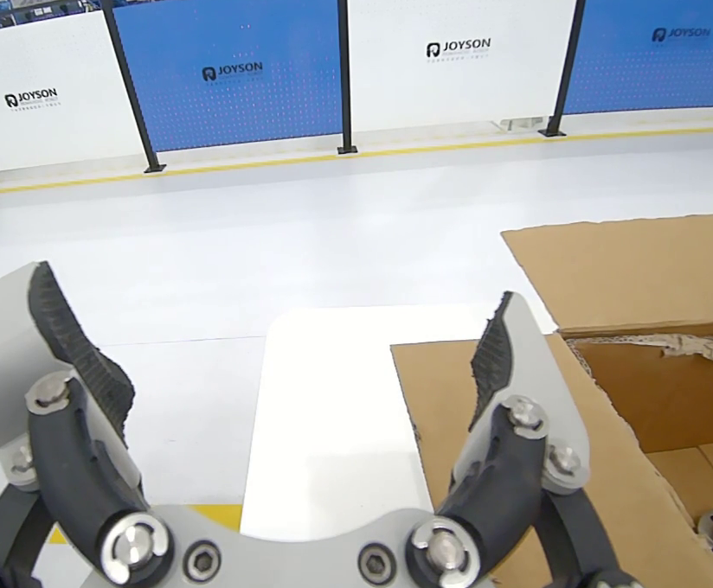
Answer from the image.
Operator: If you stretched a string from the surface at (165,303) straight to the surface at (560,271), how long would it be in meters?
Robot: Somewhere around 1.60 meters.
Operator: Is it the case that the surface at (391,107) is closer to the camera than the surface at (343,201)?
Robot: No.
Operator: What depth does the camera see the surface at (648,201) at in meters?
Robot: 2.34 meters or so.
